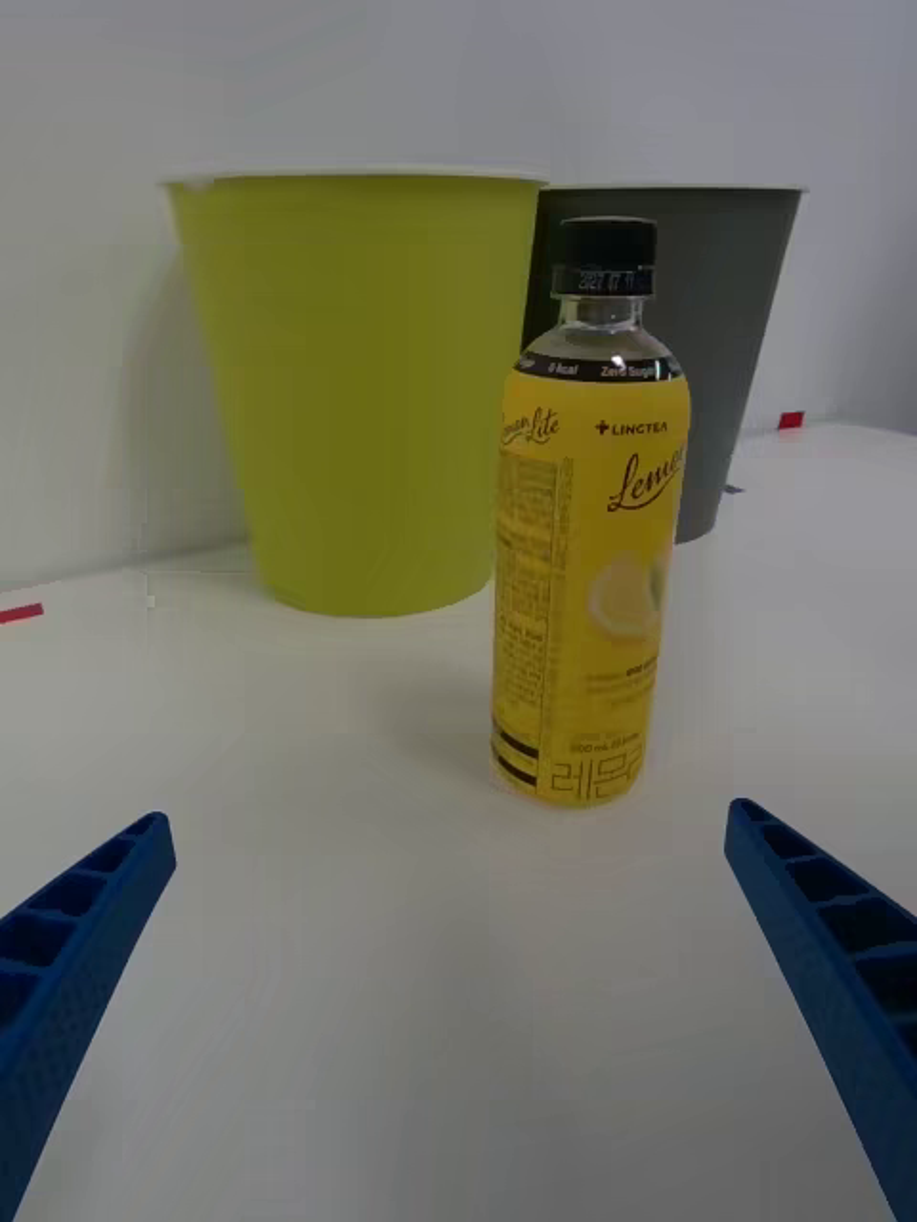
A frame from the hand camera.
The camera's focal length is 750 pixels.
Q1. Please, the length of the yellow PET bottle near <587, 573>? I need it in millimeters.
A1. 203 mm

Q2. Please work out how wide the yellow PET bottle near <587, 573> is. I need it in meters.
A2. 0.060 m

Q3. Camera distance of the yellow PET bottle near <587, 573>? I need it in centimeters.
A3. 24.6 cm

